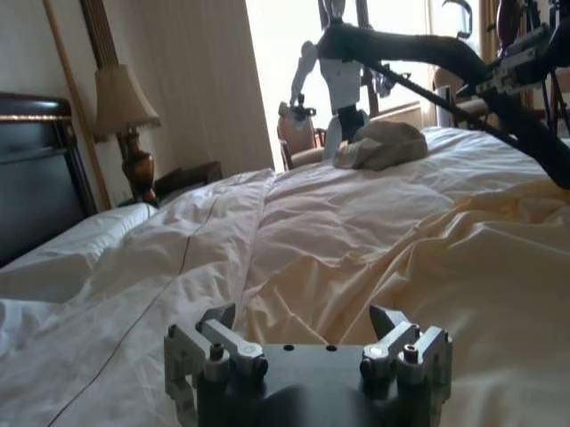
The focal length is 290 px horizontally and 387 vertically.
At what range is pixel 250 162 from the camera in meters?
3.50

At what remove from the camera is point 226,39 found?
10.924ft

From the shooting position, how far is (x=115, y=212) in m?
1.49

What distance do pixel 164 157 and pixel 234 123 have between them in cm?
84.7

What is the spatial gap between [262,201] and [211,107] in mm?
2543

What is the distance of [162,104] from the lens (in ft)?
10.96

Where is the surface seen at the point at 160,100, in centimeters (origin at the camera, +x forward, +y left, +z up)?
(330.1, 147.2, 99.6)

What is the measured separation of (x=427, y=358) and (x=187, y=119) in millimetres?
3612

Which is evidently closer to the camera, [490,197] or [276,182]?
[490,197]

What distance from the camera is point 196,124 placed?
3.41 meters

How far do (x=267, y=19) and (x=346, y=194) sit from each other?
3.92 m

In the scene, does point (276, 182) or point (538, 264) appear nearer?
point (538, 264)

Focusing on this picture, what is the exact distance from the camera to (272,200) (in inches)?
48.29

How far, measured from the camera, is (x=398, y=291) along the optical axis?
1.585 ft

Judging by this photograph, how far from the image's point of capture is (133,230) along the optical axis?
1064 millimetres

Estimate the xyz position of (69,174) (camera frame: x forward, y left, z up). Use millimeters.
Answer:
(1624, 1246, 175)

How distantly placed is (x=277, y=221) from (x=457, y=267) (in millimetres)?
578

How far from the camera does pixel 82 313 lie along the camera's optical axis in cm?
64.9

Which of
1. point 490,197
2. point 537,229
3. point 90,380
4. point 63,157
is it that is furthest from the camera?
point 63,157

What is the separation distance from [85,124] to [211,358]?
7.339ft

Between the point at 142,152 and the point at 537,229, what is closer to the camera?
the point at 537,229

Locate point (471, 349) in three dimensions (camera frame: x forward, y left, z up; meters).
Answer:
(0.367, -0.232, -0.127)

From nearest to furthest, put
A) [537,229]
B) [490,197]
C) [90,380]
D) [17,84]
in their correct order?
1. [90,380]
2. [537,229]
3. [490,197]
4. [17,84]
